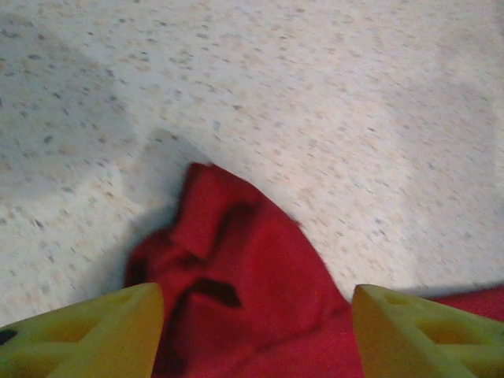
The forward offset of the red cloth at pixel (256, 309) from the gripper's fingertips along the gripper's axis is 5.1 centimetres.
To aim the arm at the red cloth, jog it 0.0 centimetres right and 6.1 centimetres down.
